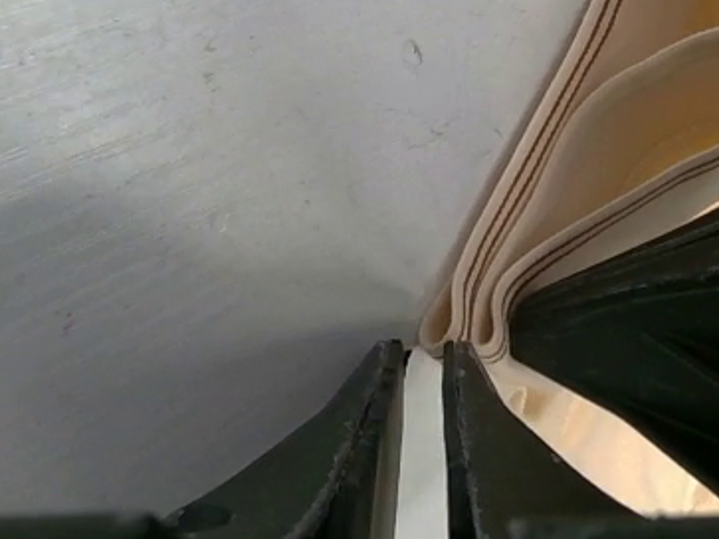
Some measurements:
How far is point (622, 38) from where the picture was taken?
roughly 6.3 inches
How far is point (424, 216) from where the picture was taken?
roughly 5.8 inches
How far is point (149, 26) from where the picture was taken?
roughly 4.1 inches
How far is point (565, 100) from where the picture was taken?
roughly 6.1 inches
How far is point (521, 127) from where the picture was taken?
roughly 6.2 inches
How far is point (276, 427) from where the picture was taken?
roughly 5.6 inches
